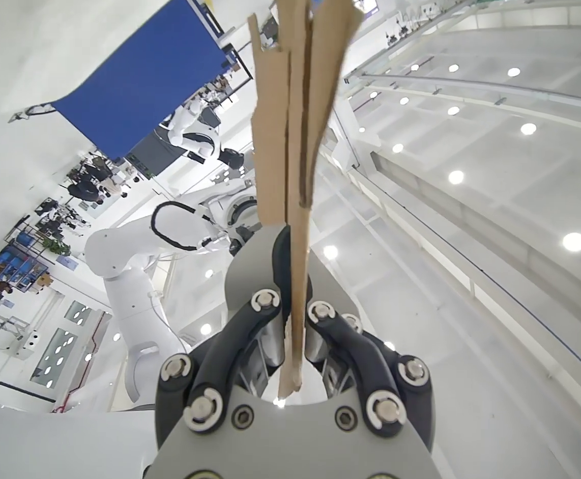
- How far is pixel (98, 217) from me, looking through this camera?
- Maybe 6152 mm.
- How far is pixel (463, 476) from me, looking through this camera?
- Maybe 2351 mm.
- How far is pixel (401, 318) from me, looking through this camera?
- Maybe 4116 mm.
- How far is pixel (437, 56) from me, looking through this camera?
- Maybe 5907 mm.
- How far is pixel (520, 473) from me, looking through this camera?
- Maybe 2104 mm.
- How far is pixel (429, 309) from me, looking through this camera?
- Maybe 3914 mm.
